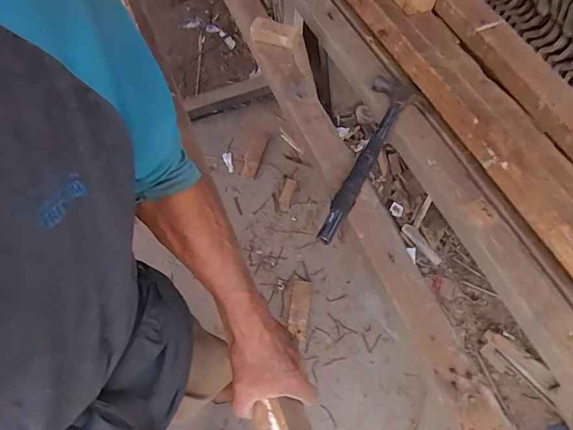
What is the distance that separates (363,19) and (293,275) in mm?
841

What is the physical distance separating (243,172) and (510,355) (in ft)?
3.591

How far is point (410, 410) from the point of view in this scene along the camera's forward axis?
1.184 meters

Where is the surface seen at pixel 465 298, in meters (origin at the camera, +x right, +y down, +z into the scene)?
(0.587, 0.275, 1.341)

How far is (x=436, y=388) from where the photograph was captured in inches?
20.18

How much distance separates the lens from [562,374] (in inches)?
20.66

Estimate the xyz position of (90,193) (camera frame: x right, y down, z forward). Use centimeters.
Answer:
(-12.5, -1.4, 26.3)

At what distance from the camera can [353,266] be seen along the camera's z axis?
138.8 centimetres

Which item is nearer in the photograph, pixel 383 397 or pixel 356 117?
pixel 383 397

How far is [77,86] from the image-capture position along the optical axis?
0.220 metres

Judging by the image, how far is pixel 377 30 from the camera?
2.531 feet

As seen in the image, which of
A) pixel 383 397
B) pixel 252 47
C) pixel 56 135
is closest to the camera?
pixel 56 135

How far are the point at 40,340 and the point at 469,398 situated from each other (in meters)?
0.469

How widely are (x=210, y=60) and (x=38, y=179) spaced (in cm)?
183.9

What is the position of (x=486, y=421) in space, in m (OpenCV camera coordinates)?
(0.237, 0.245, 0.485)

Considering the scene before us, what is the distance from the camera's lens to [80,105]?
226 mm

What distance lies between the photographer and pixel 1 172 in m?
0.202

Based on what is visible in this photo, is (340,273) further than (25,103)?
Yes

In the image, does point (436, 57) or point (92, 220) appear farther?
point (436, 57)

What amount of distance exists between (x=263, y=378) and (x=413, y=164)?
1.366 feet

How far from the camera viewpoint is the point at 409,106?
0.713 meters

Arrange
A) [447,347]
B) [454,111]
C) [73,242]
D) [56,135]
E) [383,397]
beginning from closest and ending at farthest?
1. [56,135]
2. [73,242]
3. [447,347]
4. [454,111]
5. [383,397]

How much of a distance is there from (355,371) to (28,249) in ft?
3.847
